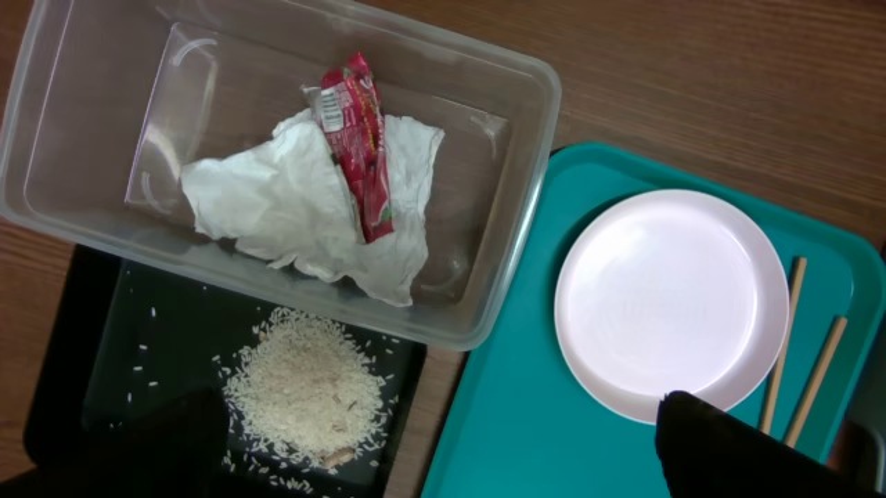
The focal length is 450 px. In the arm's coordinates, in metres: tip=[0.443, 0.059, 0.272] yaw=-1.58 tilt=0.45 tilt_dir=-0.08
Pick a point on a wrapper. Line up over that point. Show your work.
Wrapper: pixel (357, 139)
Spot straight below the gripper: (432, 287)
Offset right in the image ~ -0.059 m
Offset up in the image ~ 0.115 m
Image right, in the arm's axes = (cos(yaw), sin(yaw)) = (cos(-1.58), sin(-1.58)) = (-0.009, -1.000)
Image up, in the arm's axes = (-sin(yaw), cos(yaw)) = (1.000, -0.009)
Move = offset right * image right + offset up * image up = -0.059 * (-0.009, -1.000) + 0.115 * (1.000, -0.009) = (0.116, 0.058) m
Goal = tip + move = (0.443, 0.059) + (0.116, 0.058) = (0.559, 0.117) m
Distance to move = sqrt(0.116**2 + 0.058**2) = 0.130 m
Lined up before moving (within 0.02 m)? 0.130 >= 0.02, so no
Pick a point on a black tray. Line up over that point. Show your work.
Black tray: pixel (83, 332)
Spot straight below the gripper: (432, 287)
Offset right in the image ~ -0.279 m
Offset up in the image ~ -0.037 m
Image right, in the arm's axes = (cos(yaw), sin(yaw)) = (cos(-1.58), sin(-1.58)) = (-0.009, -1.000)
Image up, in the arm's axes = (-sin(yaw), cos(yaw)) = (1.000, -0.009)
Move = offset right * image right + offset up * image up = -0.279 * (-0.009, -1.000) + (-0.037) * (1.000, -0.009) = (-0.034, 0.279) m
Goal = tip + move = (0.443, 0.059) + (-0.034, 0.279) = (0.409, 0.338) m
Distance to move = sqrt((-0.034)**2 + 0.279**2) = 0.281 m
Lined up before moving (within 0.02 m)? 0.281 >= 0.02, so no
